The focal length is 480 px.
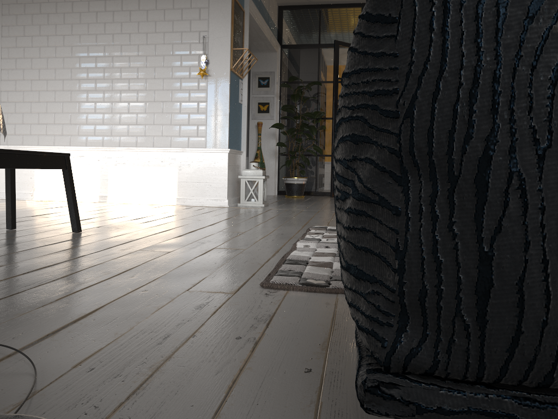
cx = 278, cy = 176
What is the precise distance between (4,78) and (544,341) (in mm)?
6054

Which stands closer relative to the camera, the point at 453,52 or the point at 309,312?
the point at 453,52

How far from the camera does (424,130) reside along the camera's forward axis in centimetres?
40

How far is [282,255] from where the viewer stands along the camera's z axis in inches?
86.2

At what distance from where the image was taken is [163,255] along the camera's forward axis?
214 centimetres

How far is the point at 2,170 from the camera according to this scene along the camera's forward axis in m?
5.37

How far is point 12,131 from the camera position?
5.32m

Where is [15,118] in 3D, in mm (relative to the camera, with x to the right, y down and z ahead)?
(-2901, -636, 5308)

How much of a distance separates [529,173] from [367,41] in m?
0.18

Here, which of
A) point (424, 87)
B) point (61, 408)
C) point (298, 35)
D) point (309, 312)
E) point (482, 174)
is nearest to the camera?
point (482, 174)

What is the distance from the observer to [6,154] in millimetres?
2258

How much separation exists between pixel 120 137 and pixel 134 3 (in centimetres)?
142

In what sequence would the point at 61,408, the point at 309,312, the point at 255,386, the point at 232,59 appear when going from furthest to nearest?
the point at 232,59
the point at 309,312
the point at 255,386
the point at 61,408

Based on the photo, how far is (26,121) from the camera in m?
5.29

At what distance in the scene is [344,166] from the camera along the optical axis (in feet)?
1.68

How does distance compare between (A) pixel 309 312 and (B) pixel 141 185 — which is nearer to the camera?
(A) pixel 309 312

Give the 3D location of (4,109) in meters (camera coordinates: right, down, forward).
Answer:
(-3.03, -0.74, 5.33)

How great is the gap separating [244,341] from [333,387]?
0.28 m

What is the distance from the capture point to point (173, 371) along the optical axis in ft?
2.99

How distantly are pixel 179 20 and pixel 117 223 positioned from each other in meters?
2.58

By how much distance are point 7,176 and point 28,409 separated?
2.38 meters

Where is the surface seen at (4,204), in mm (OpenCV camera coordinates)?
(-2630, 271, 4612)

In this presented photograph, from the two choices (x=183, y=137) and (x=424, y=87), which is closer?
(x=424, y=87)
